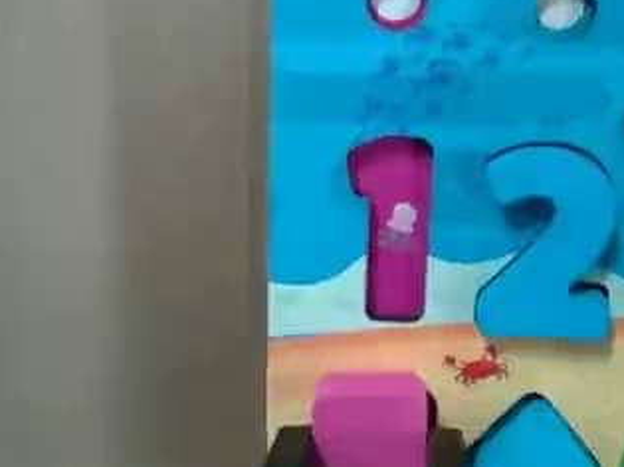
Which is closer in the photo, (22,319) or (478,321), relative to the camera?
(478,321)

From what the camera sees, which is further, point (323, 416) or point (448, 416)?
point (448, 416)

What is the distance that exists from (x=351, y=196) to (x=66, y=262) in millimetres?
67

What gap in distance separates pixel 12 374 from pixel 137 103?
70 millimetres

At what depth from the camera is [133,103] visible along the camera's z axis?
17.3cm

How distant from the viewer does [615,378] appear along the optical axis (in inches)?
6.55

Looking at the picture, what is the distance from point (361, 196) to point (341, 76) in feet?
0.085

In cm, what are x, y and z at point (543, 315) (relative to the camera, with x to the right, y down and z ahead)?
(5.0, 1.8, 16.0)

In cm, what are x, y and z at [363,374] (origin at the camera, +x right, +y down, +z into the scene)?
(1.1, 2.9, 15.8)

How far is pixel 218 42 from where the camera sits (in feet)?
0.552

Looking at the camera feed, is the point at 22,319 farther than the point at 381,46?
Yes

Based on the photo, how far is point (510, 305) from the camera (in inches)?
6.34

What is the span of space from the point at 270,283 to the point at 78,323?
0.046 metres

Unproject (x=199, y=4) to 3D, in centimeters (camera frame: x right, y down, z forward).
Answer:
(-2.4, -4.9, 16.7)

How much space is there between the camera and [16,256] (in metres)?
0.182

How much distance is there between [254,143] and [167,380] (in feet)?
0.193

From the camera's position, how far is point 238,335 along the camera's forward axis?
0.589 feet

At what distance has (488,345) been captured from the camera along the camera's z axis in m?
0.168

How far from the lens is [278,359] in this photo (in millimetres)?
174

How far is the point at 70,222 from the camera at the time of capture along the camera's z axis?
18.0cm

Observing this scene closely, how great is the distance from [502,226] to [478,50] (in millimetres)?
38
